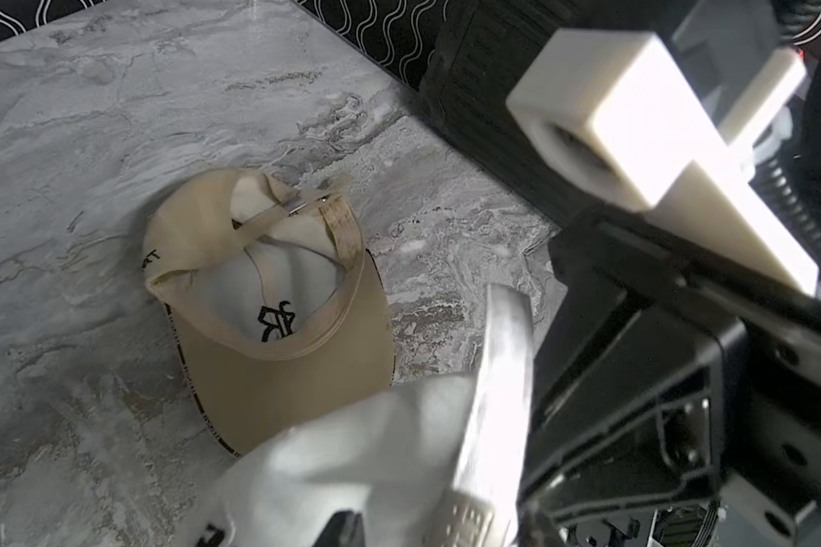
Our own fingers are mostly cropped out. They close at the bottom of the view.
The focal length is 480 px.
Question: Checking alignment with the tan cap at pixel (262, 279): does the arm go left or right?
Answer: left

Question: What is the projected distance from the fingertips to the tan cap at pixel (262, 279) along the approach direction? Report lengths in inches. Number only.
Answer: 13.3

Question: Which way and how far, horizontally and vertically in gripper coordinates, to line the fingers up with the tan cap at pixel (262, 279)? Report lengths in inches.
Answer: 6.6 to the left; 5.1 down

